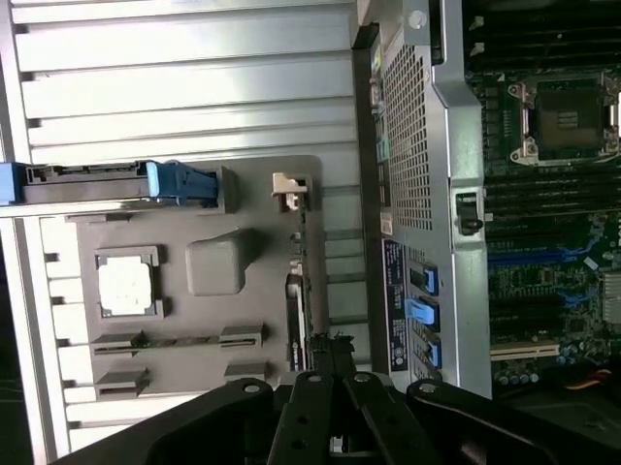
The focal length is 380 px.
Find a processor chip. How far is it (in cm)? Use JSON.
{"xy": [570, 115], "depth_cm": 32.2}
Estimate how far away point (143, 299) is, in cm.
32.6
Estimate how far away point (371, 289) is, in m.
0.337
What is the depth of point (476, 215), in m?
0.178
